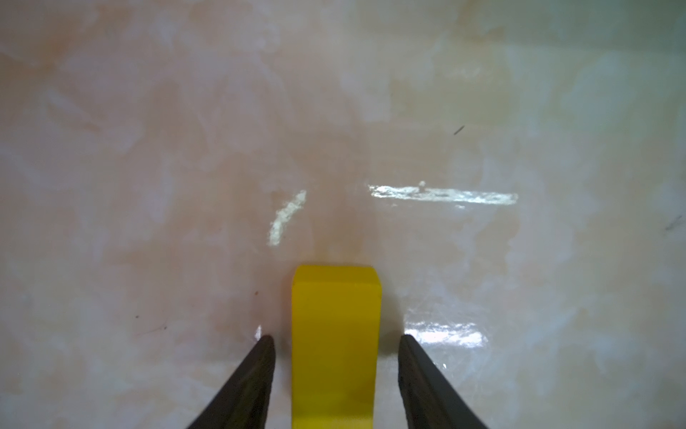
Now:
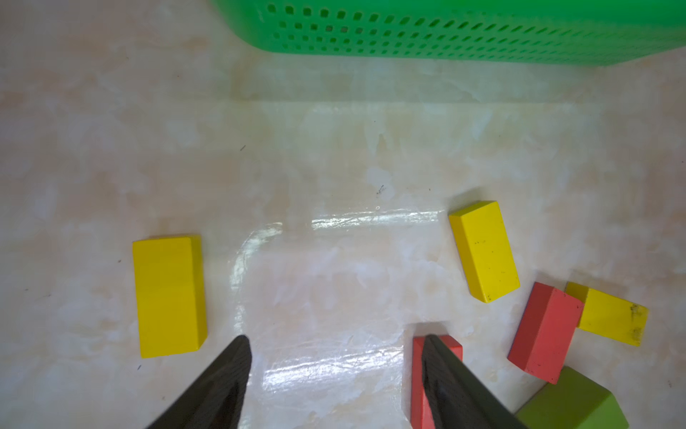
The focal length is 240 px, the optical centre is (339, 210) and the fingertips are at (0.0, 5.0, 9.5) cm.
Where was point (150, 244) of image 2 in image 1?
[326, 287]
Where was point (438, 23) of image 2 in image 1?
out of view
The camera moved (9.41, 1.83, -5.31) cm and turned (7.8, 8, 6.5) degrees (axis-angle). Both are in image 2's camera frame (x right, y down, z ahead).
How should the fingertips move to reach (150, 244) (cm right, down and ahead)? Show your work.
Match in image 1: (326, 287)
Lens distortion: small
Without the rotation = (326, 287) rotated by (-7.8, -8, -6.5) degrees = (302, 330)
Parallax in x = 302 - 150 = 152 px
Pixels from centre = 302 - 339 = -37 px
Depth = (focal length · move right - pixels from centre · move ahead) / parallax = (240 · 9.41 - (-37) · (-5.31)) / 152 = (2258.4 - 196.47) / 152 = 2061.93 / 152 = 13.6 cm
Right of the camera = (x - centre x) · depth / focal length = (150 - 339) · 13.6 / 240 = -10.7 cm
Down from the camera = (y - centre y) · depth / focal length = (244 - 210) · 13.6 / 240 = 1.9 cm
From the fingertips = (right, down, depth) - fingertips = (-10.7, 1.9, 13.6) - (0.0, 5.0, 9.5) = (-10.7, -3.1, 4.1) cm
If I closed now, would that point be between the fingertips? no
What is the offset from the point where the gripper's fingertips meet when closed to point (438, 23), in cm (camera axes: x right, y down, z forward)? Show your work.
Match in image 1: out of view, so can't triangulate
Depth ≈ 11.6 cm
Right of the camera ≈ 4.8 cm
Down from the camera ≈ -8.5 cm
From the fingertips = (right, down, depth) - fingertips = (4.8, -8.5, 11.6) - (0.0, 5.0, 9.5) = (4.8, -13.5, 2.1) cm
If I closed now, would that point be between the fingertips? no
